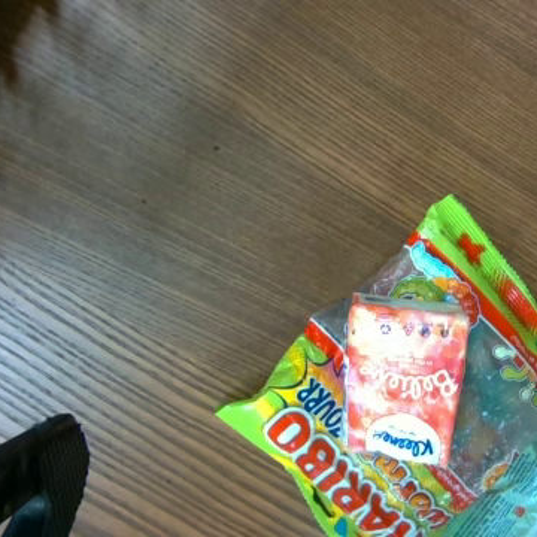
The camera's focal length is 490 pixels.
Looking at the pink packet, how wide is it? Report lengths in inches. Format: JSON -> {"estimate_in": 2.0}
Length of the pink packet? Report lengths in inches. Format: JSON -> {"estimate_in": 2.8}
